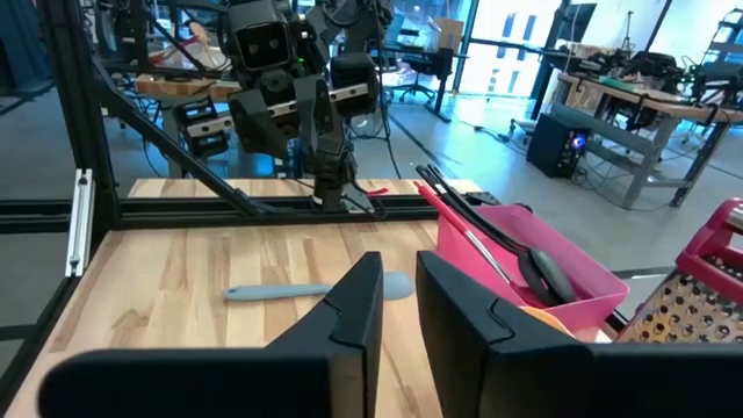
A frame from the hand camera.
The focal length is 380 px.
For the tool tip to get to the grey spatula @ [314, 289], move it 3.5 inches left, 9.6 inches down and 14.3 inches forward.
